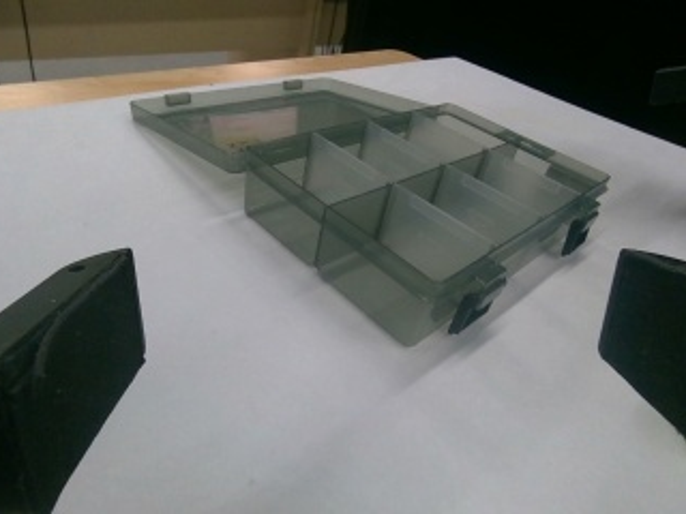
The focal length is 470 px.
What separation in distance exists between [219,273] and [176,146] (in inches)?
5.32

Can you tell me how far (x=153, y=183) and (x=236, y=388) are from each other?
15.5cm

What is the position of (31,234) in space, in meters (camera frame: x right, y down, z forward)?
(-0.153, -0.011, 0.220)

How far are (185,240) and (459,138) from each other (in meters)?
0.193

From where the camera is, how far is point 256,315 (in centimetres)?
20.9

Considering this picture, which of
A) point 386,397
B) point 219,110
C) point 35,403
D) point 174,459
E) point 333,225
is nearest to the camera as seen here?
point 35,403

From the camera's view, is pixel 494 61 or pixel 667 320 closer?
pixel 667 320

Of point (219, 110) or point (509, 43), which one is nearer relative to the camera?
point (219, 110)

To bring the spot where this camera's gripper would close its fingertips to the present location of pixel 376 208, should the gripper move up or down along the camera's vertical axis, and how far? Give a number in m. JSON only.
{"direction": "up", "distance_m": 0.027}

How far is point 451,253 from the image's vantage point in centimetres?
23.0

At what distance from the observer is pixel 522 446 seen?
18.3 centimetres

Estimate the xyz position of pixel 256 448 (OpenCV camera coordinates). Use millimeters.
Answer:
(-30, 67, 160)

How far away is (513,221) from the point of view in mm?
256

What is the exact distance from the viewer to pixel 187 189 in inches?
10.89

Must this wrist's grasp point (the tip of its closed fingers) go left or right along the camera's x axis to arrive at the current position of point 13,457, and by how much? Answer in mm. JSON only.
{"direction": "left", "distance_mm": 45}

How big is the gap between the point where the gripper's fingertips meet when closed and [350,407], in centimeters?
8.9

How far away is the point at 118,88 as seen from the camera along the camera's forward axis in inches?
16.72

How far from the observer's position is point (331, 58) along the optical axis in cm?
62.9

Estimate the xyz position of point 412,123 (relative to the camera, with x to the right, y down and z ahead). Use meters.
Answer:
(0.050, -0.096, 0.337)

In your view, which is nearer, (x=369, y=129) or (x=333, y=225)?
(x=333, y=225)

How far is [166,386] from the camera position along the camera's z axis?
0.171m

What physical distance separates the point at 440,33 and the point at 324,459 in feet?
4.301

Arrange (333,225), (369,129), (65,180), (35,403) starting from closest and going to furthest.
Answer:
(35,403) < (333,225) < (65,180) < (369,129)

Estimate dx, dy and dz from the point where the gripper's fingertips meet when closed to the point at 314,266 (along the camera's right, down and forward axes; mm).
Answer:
(-20, 3, 126)

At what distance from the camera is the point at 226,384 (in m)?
0.177

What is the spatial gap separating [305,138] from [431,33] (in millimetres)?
1176

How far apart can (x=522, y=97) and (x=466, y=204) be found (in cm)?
36.2
